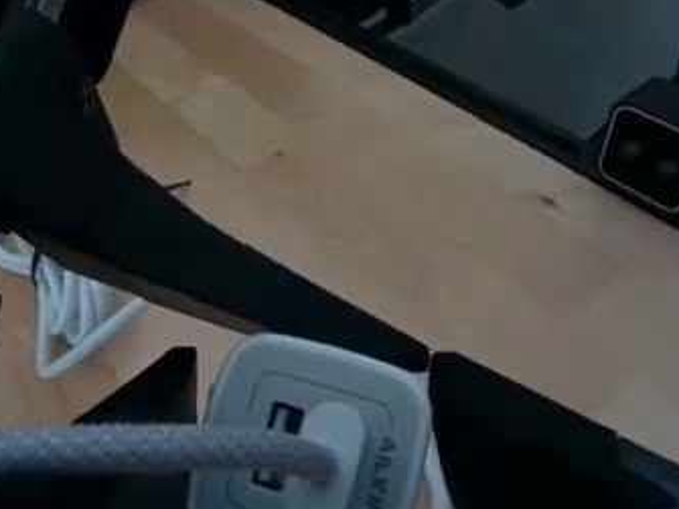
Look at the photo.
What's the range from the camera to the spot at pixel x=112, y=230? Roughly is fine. about 83 millimeters
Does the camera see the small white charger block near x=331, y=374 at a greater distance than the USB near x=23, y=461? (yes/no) yes
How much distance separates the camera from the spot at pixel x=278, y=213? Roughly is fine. about 328 millimeters
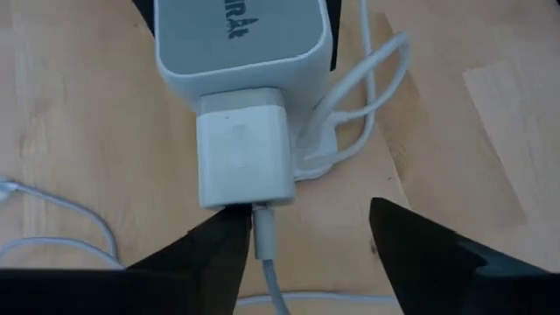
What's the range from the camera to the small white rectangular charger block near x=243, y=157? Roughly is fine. about 90 millimeters
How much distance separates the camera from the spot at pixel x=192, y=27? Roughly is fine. about 97 millimeters
